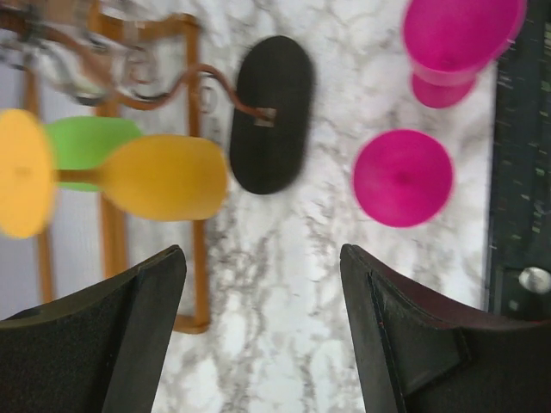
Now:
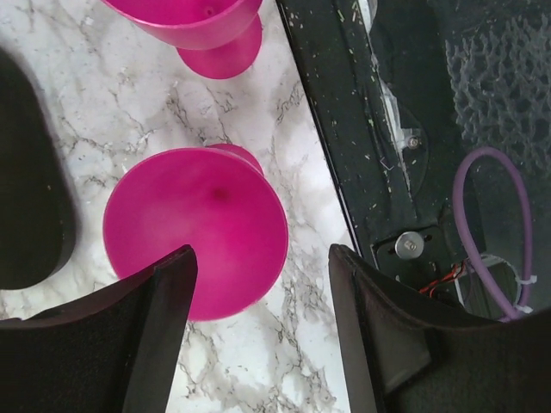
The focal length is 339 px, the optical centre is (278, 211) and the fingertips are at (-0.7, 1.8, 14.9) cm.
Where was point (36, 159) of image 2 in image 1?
[298, 123]
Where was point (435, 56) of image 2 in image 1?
out of view
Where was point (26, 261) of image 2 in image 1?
[265, 178]
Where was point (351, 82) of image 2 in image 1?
[535, 136]
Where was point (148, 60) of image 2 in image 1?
[389, 83]
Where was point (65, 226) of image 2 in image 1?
[295, 168]
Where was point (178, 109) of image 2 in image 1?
[394, 119]
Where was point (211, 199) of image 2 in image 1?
[396, 178]
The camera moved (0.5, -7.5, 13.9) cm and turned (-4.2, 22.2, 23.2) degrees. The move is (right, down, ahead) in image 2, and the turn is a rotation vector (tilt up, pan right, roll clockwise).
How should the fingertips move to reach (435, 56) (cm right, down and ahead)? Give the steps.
Same point in image 1: out of view, so can't triangulate
Estimated depth ≈ 29.8 cm
Right of the camera ≈ 14.0 cm
Down from the camera ≈ -13.8 cm
From the fingertips = (right, down, depth) − fingertips = (14.0, -13.8, 29.8) − (-0.7, 1.8, 14.9) = (14.7, -15.6, 14.9) cm
Between the fingers? no
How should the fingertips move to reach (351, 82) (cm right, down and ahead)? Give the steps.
Same point in image 1: (535, 136)
Lens distortion: small, but the shift is too small to rely on once the turn is undone
Estimated depth ≈ 30.0 cm
Right of the camera = (x − centre x) × depth ÷ focal length = (351 − 278) × 30.0 ÷ 339 = 6.5 cm
Down from the camera = (y − centre y) × depth ÷ focal length = (82 − 211) × 30.0 ÷ 339 = -11.4 cm
From the fingertips = (right, down, depth) − fingertips = (6.5, -11.4, 30.0) − (-0.7, 1.8, 14.9) = (7.2, -13.2, 15.1) cm
Between the fingers? no
